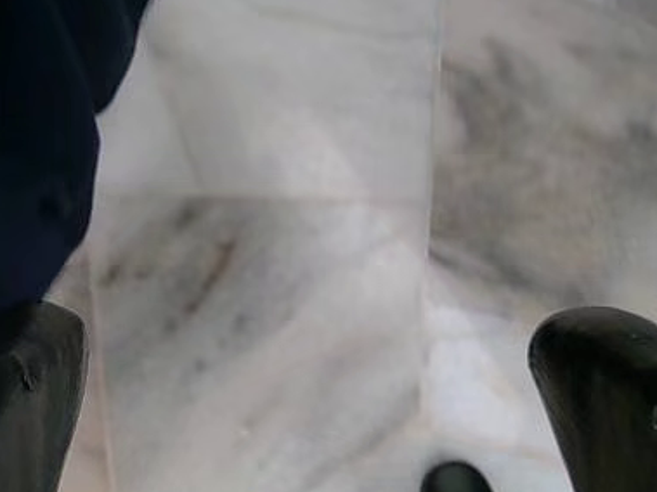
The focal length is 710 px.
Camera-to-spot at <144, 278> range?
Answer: 0.702 meters
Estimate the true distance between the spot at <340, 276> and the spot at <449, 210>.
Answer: 0.128 meters
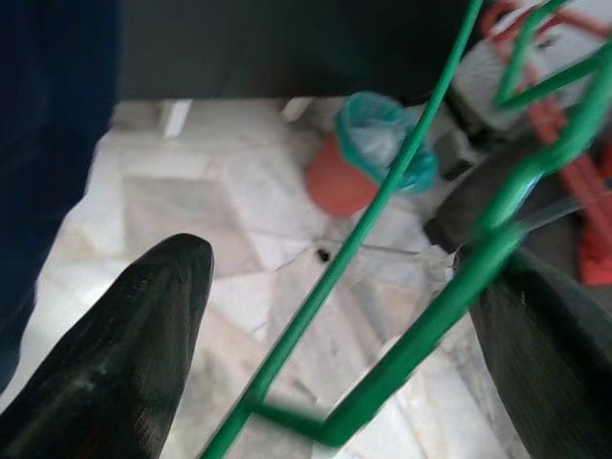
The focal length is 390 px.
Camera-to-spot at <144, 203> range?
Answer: 0.838 meters
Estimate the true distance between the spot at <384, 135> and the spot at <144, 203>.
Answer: 0.599 meters
